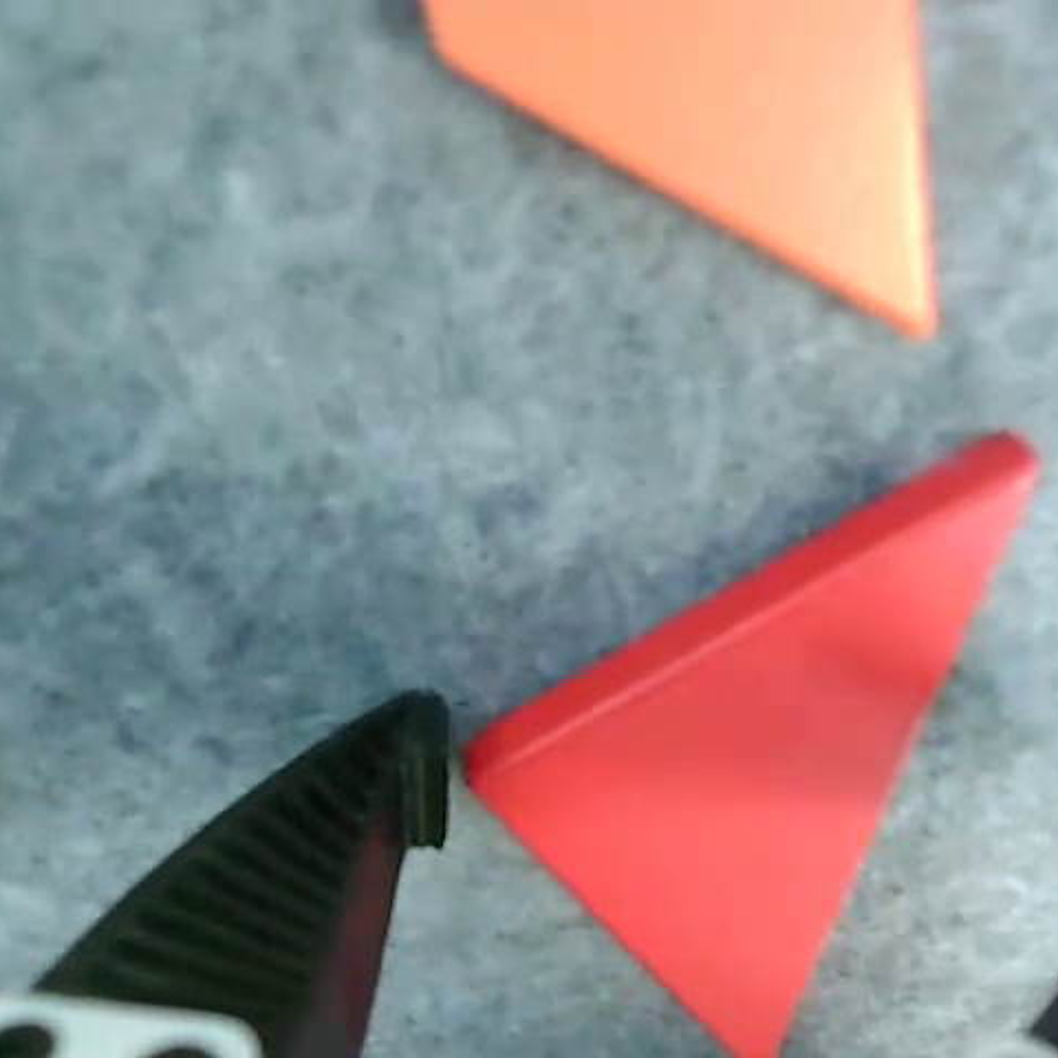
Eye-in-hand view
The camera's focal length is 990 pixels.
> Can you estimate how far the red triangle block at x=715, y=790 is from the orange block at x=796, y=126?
Estimated: 7.3 cm.
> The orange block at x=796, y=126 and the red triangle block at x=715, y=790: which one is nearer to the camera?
The orange block, I think.
